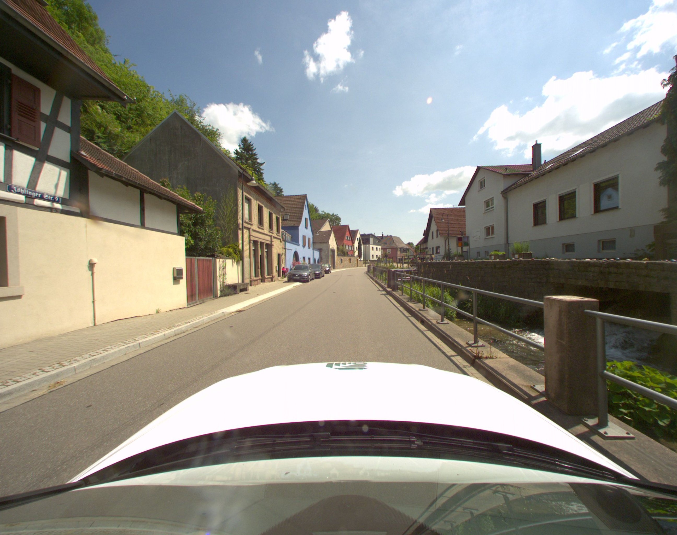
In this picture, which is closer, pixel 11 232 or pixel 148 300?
pixel 11 232

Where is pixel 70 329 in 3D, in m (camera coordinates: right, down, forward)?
(-5.76, 1.32, 5.35)

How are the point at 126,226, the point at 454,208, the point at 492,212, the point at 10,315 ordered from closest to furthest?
the point at 10,315 < the point at 126,226 < the point at 492,212 < the point at 454,208

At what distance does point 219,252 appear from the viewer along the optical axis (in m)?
13.7

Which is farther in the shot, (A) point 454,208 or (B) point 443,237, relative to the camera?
(A) point 454,208

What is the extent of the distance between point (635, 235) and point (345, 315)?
15.5m

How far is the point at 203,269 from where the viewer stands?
11.3 meters

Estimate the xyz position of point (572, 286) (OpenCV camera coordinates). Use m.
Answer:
(7.25, 0.65, 8.01)

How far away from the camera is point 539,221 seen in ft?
75.8

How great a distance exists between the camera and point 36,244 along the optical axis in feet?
15.8

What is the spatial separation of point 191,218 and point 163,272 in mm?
5098

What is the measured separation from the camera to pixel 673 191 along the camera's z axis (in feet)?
35.2

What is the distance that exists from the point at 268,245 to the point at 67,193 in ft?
52.6

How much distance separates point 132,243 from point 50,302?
2505mm

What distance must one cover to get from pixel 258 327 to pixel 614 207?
62.0 ft

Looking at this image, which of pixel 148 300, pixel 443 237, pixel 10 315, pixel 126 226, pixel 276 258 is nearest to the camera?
pixel 10 315

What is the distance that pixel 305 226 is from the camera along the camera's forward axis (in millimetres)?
37820

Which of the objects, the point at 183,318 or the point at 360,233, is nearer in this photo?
the point at 183,318

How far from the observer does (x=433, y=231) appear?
43.6 m

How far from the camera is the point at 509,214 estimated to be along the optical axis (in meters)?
23.0

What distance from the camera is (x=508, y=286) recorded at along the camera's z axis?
915cm

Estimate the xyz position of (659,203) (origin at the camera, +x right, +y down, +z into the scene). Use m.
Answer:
(14.39, -2.79, 11.54)

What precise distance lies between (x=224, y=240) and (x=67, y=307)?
393 inches
